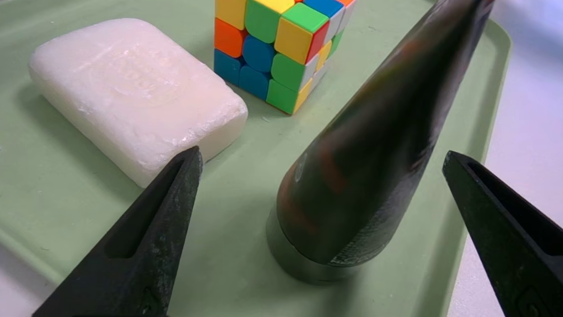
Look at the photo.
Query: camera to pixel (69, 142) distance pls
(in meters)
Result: about 0.151 m
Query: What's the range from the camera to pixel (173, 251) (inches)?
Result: about 3.7 in
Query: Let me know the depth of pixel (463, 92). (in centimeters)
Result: about 24.8 cm
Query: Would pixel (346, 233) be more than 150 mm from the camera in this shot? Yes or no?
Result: no
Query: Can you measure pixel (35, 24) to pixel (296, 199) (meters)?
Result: about 0.189 m
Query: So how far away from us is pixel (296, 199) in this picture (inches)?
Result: about 4.0 in
